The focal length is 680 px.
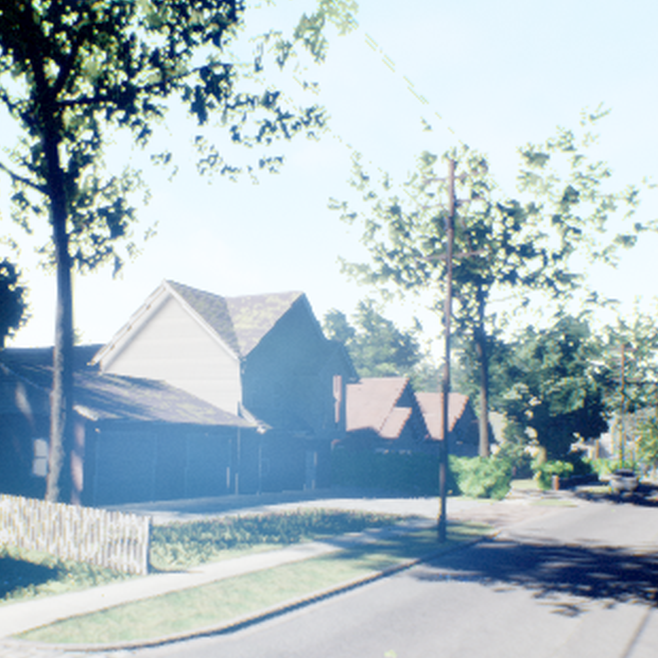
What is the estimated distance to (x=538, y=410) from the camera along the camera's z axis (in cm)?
5911

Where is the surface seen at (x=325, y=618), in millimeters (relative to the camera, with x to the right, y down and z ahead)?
(-84, 5194, 11774)

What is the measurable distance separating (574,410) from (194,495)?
39.8m

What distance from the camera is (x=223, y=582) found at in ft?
44.1

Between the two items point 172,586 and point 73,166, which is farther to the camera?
point 73,166

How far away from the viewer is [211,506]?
27771mm

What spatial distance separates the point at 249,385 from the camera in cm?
3477

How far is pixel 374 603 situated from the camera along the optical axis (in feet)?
43.1

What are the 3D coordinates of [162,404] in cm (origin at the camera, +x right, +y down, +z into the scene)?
(-769, 354, 3015)

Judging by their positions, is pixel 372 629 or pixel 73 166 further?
pixel 73 166

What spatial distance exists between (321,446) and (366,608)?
28.6 m

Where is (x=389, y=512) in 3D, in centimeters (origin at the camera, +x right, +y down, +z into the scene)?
(252, 814, 2966)

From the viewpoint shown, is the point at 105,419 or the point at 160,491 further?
the point at 160,491

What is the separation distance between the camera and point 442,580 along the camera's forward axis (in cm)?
1588

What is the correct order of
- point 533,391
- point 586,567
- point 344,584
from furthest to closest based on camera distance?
point 533,391
point 586,567
point 344,584

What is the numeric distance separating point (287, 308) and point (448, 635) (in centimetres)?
2731

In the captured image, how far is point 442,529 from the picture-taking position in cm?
2104

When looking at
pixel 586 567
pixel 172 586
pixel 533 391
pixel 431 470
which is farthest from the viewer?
pixel 533 391

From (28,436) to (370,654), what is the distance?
2101 cm

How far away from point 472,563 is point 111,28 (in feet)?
52.4

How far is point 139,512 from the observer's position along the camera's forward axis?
79.5 feet

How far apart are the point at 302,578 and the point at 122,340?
27014 millimetres

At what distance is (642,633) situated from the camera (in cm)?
1245
